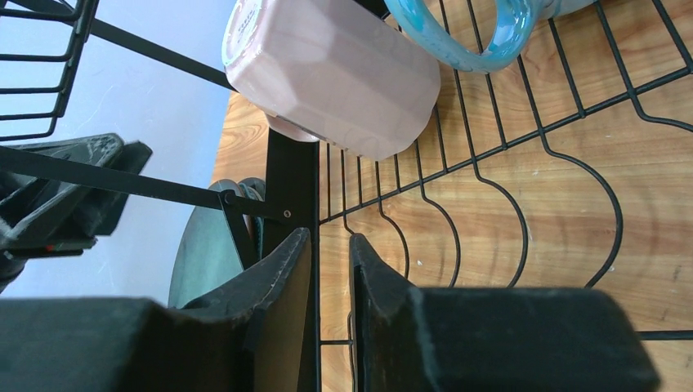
From the look of it, the spot at pixel column 95, row 92 is 52.7 cm from the camera.
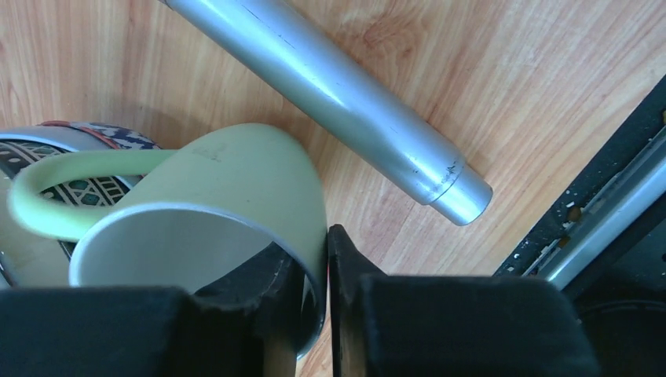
From the look of it, the spot at pixel column 443, row 127 is 16.6 cm from the camera.
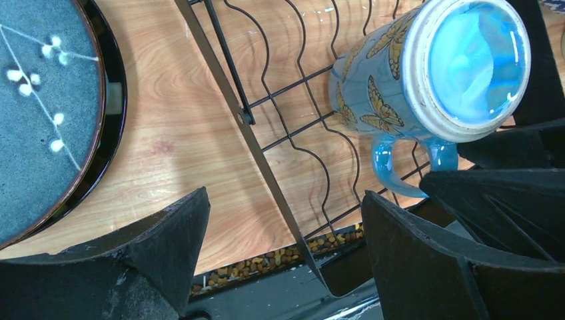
From the look of it, the spot at pixel column 503, row 217 is 14.5 cm from the camera.
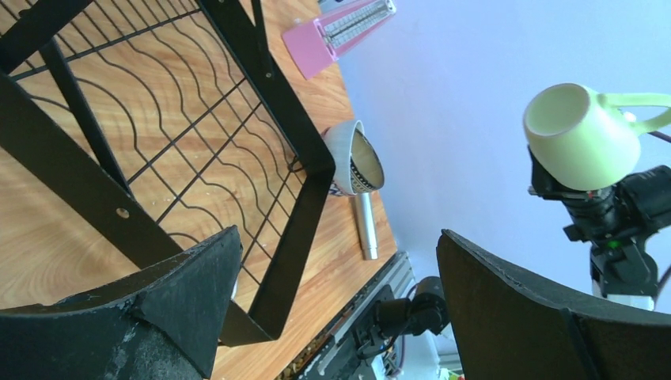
From the look of it, the spot at pixel column 455, row 190 is 84.6 cm from the camera.
